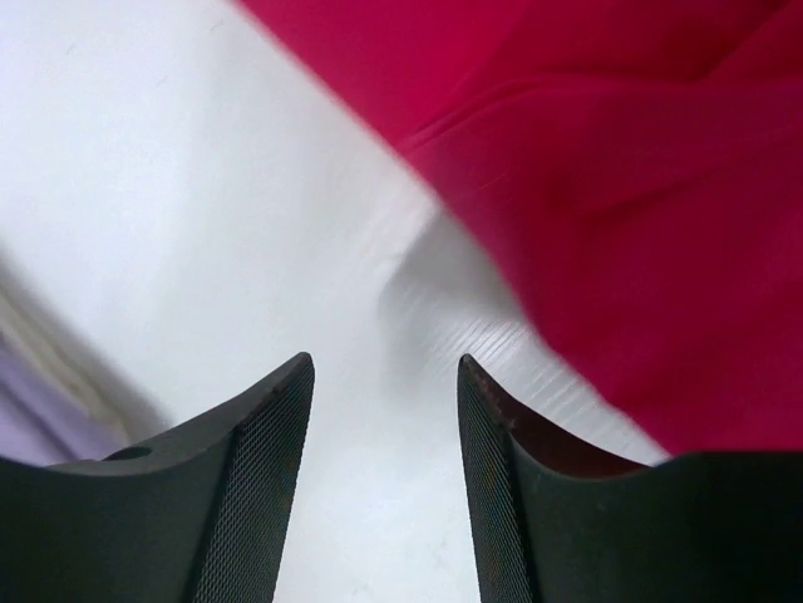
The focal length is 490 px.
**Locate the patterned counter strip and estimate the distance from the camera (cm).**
I don't see the patterned counter strip anywhere in the frame.

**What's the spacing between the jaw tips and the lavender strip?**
~21.3 centimeters

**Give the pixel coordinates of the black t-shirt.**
I can't spot any black t-shirt.

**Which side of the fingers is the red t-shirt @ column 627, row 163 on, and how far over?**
right by 6.8 centimeters

